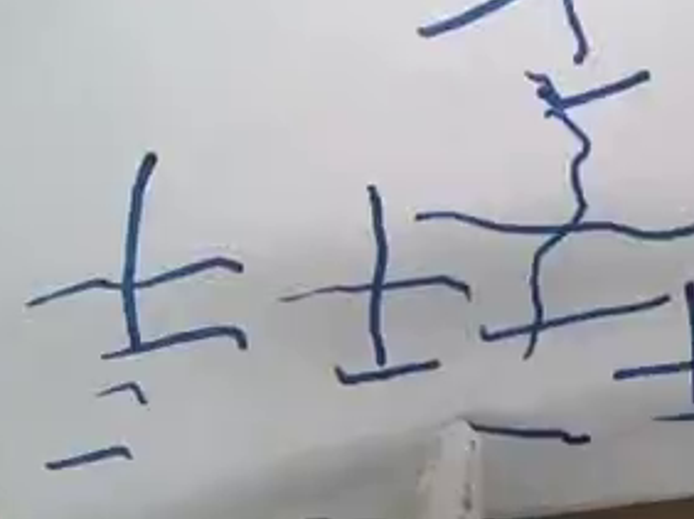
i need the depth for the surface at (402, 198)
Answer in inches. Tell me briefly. The surface at (402, 198) appears at a camera distance of 10.0 inches.
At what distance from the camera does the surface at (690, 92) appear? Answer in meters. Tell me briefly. The surface at (690, 92) sits 0.240 meters from the camera.
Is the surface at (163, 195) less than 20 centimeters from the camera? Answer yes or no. No.
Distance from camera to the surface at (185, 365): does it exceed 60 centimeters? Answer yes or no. No.
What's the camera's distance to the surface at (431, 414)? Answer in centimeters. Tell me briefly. From where the picture was taken, the surface at (431, 414) is about 26.3 centimeters away.
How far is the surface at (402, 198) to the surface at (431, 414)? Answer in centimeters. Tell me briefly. The distance of the surface at (402, 198) from the surface at (431, 414) is about 6.1 centimeters.
